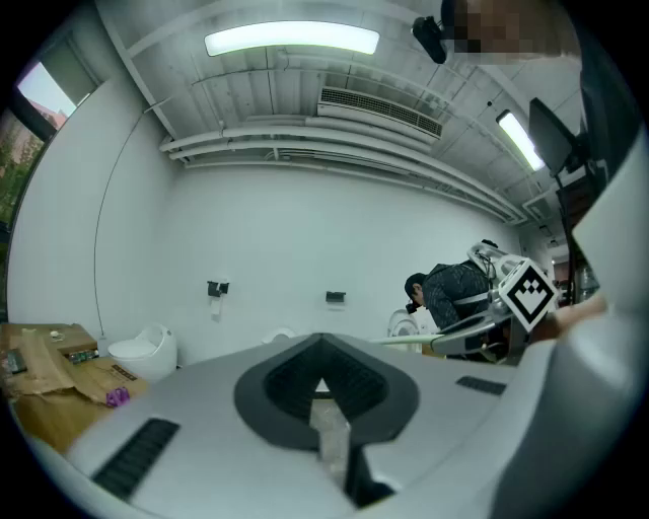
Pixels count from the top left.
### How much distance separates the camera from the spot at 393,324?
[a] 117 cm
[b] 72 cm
a

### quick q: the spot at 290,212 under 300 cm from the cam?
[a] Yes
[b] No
a

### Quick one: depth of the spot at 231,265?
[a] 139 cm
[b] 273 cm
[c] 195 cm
a

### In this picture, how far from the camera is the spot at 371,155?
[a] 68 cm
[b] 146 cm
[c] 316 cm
b

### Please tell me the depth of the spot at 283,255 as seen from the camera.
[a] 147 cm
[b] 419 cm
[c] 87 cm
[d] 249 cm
a

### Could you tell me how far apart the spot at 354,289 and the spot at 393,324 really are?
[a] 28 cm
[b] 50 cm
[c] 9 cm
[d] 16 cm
b

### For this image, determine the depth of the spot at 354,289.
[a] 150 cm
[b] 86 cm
a

